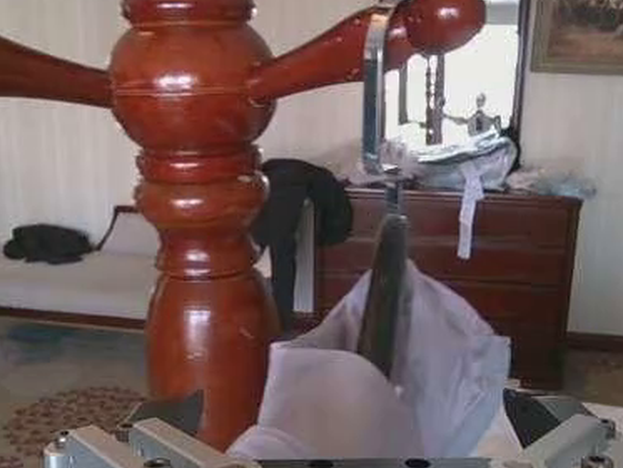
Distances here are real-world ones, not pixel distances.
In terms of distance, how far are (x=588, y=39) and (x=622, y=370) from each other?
161.8cm

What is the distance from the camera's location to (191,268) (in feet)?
1.17

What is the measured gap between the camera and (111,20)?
3.52 metres

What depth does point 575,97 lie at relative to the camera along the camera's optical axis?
3.18 meters

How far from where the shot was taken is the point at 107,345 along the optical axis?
11.140 feet

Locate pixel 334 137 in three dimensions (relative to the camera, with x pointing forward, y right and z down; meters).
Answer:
(3.410, 0.122, -0.493)

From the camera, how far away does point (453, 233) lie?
2.94 m

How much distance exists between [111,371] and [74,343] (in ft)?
1.43

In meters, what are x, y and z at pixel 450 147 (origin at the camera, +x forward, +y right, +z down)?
(3.097, 0.653, -0.403)

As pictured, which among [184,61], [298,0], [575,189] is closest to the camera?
[184,61]

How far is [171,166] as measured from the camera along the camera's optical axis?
340 mm

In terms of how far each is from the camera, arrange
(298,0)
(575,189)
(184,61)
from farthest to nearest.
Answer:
1. (298,0)
2. (575,189)
3. (184,61)

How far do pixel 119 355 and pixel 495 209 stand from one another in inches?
76.68

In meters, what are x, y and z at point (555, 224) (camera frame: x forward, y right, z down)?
(2.849, 1.063, -0.039)

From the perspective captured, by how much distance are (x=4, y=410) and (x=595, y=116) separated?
3.00m

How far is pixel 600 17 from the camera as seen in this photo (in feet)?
10.08

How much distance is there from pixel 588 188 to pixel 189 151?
9.110 ft

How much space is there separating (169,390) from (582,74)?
3220 millimetres

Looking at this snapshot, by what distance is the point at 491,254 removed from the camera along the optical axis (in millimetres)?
2930

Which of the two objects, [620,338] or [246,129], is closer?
[246,129]

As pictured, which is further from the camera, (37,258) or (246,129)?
(37,258)

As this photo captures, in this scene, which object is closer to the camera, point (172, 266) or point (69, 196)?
point (172, 266)

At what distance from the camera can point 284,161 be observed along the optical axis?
9.648ft
